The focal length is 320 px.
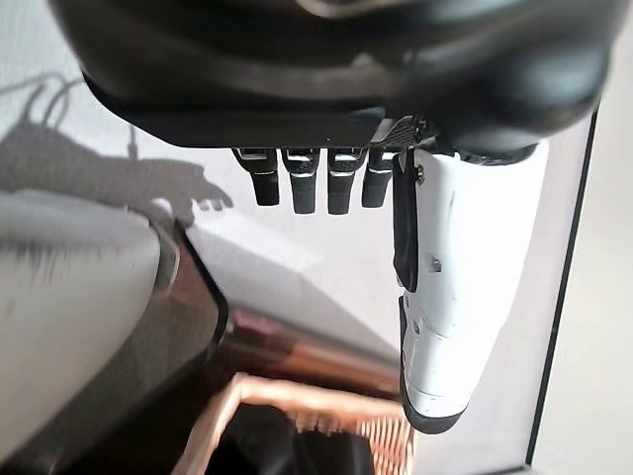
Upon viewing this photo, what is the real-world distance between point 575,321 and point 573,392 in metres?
0.350

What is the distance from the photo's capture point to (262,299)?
2.145ft

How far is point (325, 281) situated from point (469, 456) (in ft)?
3.842

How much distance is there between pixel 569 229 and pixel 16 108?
224.4 centimetres

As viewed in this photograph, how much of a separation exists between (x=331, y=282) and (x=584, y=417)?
1.614m

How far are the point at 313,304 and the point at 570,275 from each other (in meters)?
1.700

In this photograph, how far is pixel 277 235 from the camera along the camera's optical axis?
65.4 centimetres

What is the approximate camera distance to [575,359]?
1.618 m

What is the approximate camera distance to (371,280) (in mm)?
834

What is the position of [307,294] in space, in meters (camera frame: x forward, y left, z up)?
(0.720, 0.041, -0.137)

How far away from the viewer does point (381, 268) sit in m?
0.848

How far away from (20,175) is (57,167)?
4.1cm

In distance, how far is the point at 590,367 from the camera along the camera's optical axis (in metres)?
1.546

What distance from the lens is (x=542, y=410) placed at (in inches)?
66.45

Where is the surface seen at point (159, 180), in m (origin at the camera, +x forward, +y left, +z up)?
(0.508, 0.263, 0.084)

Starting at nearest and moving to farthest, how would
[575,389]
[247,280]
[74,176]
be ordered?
[74,176]
[247,280]
[575,389]

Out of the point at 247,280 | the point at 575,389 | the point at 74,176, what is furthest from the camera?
the point at 575,389

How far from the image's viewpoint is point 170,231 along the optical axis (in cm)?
52.3

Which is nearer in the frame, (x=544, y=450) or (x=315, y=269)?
(x=315, y=269)

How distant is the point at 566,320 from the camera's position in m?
1.707

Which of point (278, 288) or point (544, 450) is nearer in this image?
point (278, 288)

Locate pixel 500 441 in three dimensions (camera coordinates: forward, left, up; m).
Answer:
(1.503, -0.826, -0.979)
